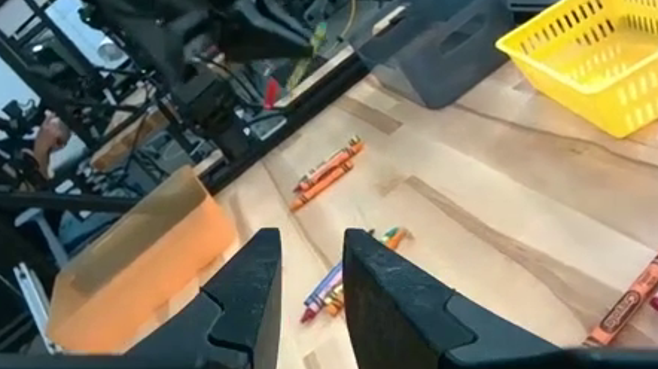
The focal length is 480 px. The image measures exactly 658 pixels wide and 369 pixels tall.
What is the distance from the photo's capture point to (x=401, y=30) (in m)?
0.709

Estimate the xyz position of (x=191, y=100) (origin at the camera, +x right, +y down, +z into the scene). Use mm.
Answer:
(-196, -119, 670)

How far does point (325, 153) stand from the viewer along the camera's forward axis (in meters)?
0.628

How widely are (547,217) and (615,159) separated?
2.50 inches

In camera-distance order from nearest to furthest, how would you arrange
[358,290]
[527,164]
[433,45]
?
[358,290]
[527,164]
[433,45]

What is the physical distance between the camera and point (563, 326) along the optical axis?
290mm

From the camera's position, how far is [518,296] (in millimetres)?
319

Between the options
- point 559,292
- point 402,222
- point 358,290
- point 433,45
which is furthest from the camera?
point 433,45

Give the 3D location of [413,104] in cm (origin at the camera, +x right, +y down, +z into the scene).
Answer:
(9.8, -9.5, 59.1)

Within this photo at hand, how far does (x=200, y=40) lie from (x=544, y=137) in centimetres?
29.6

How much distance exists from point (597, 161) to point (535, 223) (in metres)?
0.067

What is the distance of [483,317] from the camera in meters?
0.071

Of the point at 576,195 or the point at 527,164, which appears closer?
the point at 576,195

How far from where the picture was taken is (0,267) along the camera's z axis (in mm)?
692

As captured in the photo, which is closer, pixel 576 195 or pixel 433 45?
pixel 576 195

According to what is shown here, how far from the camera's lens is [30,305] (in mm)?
684

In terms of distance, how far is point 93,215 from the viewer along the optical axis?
758 millimetres

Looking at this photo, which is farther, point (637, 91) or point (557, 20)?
point (557, 20)

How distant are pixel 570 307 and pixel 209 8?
347 millimetres

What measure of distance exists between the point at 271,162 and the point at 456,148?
31.1cm

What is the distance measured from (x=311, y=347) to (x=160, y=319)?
0.252m

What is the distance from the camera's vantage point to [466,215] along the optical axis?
15.76 inches

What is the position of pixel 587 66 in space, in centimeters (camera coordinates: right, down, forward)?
(22.7, -10.5, 45.1)
